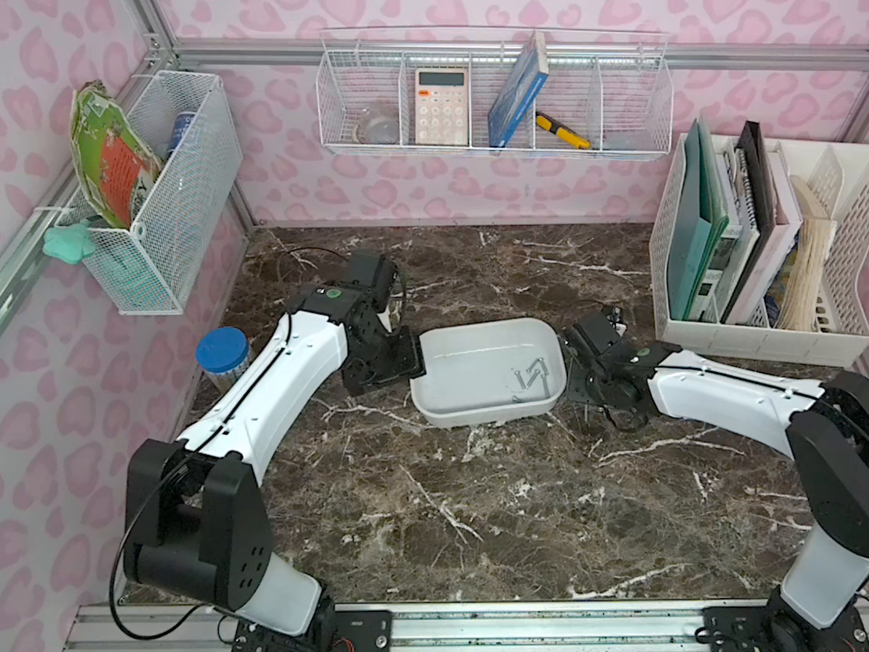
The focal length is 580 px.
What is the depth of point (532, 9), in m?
0.936
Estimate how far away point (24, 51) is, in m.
0.704
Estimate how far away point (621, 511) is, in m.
0.856
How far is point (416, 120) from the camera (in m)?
0.975
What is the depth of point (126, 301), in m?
0.798
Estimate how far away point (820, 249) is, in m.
0.924
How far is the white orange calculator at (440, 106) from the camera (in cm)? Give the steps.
Edge pixels: (440, 68), (440, 145)
True size ≈ 12.7 cm
Size in pixels = 145 - 68 = 77 px
Distance = focal length * true size / size in pixels = 580 * 12.7 / 77 = 95.7 cm
